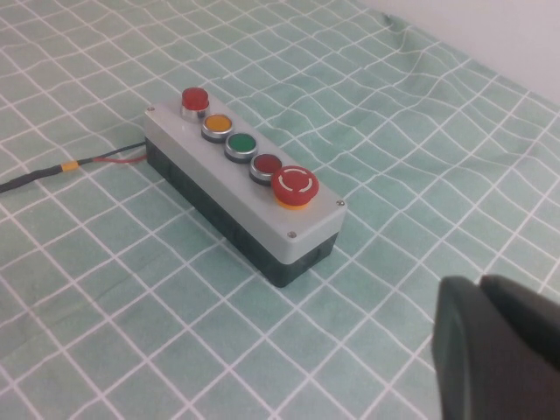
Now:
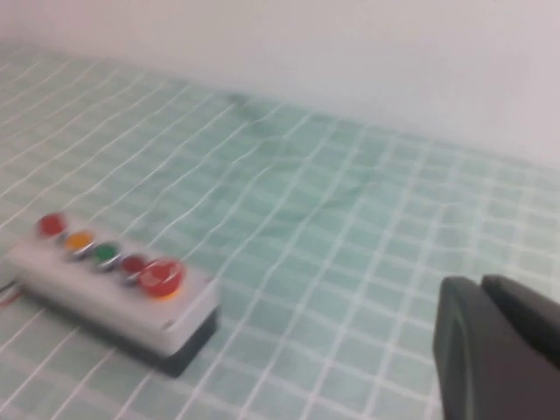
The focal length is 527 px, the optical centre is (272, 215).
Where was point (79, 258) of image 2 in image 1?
[214, 140]
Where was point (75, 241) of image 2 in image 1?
[214, 123]
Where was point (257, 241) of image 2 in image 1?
[387, 179]
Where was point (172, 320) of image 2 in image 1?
[300, 231]
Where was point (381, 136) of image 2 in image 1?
[543, 107]
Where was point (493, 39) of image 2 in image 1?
out of view
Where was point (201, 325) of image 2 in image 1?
[320, 246]
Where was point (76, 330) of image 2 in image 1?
[191, 209]
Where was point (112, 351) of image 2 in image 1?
[222, 240]
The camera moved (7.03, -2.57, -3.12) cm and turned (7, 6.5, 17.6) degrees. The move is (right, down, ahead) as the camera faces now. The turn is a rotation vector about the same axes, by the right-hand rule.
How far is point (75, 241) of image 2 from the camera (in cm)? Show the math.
Match in image 1: (214, 123)
Lens distortion: small
Without the rotation = (214, 123) rotated by (-7, -6.5, -17.6) degrees = (139, 217)
Parallax in x = 139 - 75 = 64 px
Pixels from centre = 139 - 272 = -133 px
Depth = (focal length * move right - pixels from centre * move ahead) / parallax = (527 * 7.03 - (-133) * (-3.12)) / 64 = (3704.81 - 414.96) / 64 = 3289.85 / 64 = 51.4 cm
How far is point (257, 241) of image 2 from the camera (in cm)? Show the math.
Match in image 1: (387, 179)
Lens distortion: small
Without the rotation = (387, 179) rotated by (-7, -6.5, -17.6) degrees = (320, 219)
Parallax in x = 320 - 257 = 63 px
Pixels from centre = 320 - 272 = 48 px
Depth = (focal length * move right - pixels from centre * move ahead) / parallax = (527 * 7.03 - 48 * (-3.12)) / 63 = (3704.81 - (-149.76)) / 63 = 3854.57 / 63 = 61.2 cm
